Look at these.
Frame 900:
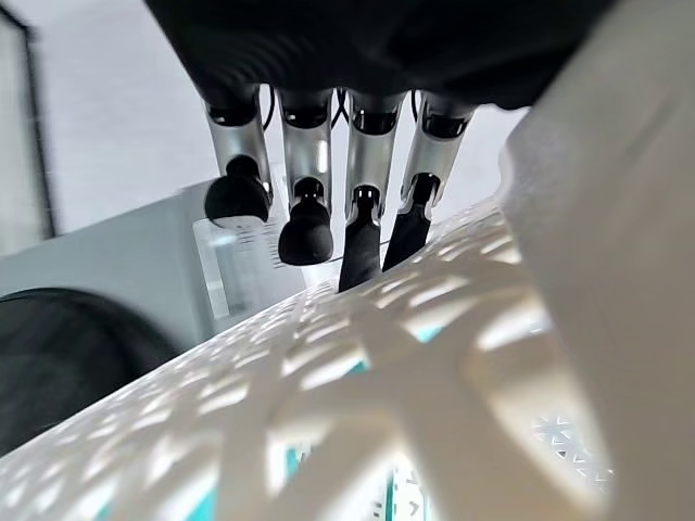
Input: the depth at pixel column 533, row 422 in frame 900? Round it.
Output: 0.09 m
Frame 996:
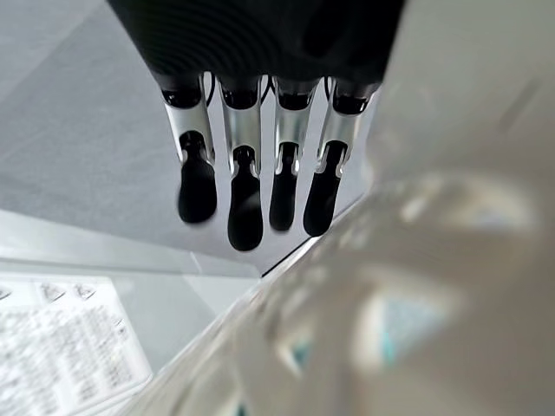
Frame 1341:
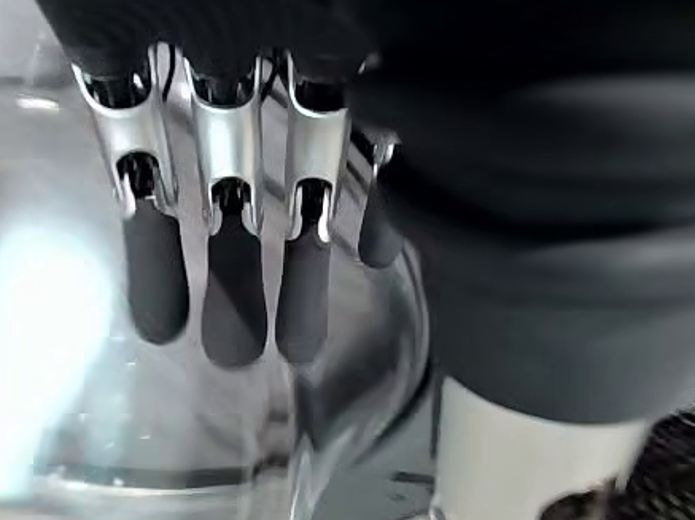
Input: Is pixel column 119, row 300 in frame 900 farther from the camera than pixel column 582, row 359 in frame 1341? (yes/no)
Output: Yes
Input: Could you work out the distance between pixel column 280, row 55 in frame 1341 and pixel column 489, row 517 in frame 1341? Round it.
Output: 0.09 m
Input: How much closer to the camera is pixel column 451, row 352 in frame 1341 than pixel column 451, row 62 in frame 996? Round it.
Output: 0.05 m
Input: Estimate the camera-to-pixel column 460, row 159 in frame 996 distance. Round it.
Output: 0.14 m
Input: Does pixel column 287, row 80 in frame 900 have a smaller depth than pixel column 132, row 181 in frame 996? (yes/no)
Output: Yes
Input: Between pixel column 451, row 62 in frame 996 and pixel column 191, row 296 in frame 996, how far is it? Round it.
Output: 0.25 m
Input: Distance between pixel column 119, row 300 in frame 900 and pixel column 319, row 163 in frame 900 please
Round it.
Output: 0.35 m
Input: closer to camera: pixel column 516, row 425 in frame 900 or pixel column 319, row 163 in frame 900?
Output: Pixel column 516, row 425 in frame 900
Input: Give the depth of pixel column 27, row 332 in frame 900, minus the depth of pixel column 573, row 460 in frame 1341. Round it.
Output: 0.27 m
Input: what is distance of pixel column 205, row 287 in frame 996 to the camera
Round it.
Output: 0.30 m
